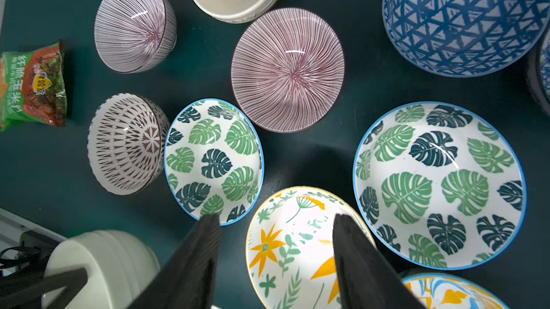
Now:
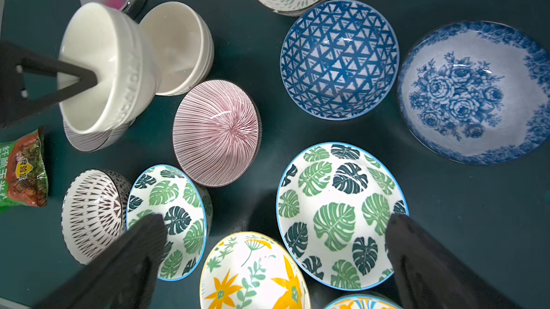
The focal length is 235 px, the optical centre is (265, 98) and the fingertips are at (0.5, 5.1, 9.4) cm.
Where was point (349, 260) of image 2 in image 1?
[426, 235]
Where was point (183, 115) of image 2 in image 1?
[244, 46]
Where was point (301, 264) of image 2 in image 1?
[375, 231]
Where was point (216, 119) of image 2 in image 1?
[276, 60]
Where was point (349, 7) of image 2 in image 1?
out of view
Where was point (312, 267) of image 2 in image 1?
[387, 236]
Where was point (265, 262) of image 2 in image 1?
[315, 222]
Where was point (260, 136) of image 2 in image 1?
[341, 84]
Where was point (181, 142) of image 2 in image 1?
[238, 77]
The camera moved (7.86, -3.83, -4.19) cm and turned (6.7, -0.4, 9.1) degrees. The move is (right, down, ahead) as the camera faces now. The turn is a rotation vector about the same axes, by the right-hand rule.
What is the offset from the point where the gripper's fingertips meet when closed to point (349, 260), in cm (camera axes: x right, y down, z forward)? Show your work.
Match in image 1: (426, 235)
Lens distortion: small
With the camera's turn undone = (426, 235) rotated by (-6.7, 0.4, -9.1) degrees = (464, 245)
Parallax in x = 464 − 349 = 115 px
Pixels from centre = 464 − 265 = 199 px
Depth = (focal length × move right − pixels from centre × move ahead) ÷ parallax = (235 × 7.86 − 199 × (-4.19)) ÷ 115 = (1847.1 − (-833.81)) ÷ 115 = 2680.91 ÷ 115 = 23.3 cm
Right of the camera ≈ 8.3 cm
Down from the camera ≈ 15.0 cm
Offset = (right, down, depth) − fingertips = (8.3, 15.0, 23.3) − (0.5, 5.1, 9.4) = (7.8, 9.9, 13.9) cm
Would closing now pinch that exact spot? no
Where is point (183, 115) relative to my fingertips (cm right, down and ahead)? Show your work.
Match in image 1: (244, 46)
Lens distortion: small
With the camera's turn undone = (244, 46) rotated by (-6.7, 0.4, -9.1) degrees = (240, 78)
Parallax in x = 240 − 183 = 57 px
Pixels from centre = 240 − 265 = -25 px
Depth = (focal length × move right − pixels from centre × move ahead) ÷ parallax = (235 × 7.86 − (-25) × (-4.19)) ÷ 57 = (1847.1 − 104.75) ÷ 57 = 1742.35 ÷ 57 = 30.6 cm
Right of the camera = (x − centre x) × depth ÷ focal length = (183 − 265) × 30.6 ÷ 235 = -10.7 cm
Down from the camera = (y − centre y) × depth ÷ focal length = (115 − 98) × 30.6 ÷ 235 = 2.2 cm
Offset = (right, down, depth) − fingertips = (-10.7, 2.2, 30.6) − (0.5, 5.1, 9.4) = (-11.2, -2.9, 21.2) cm
Would closing now pinch that exact spot? no
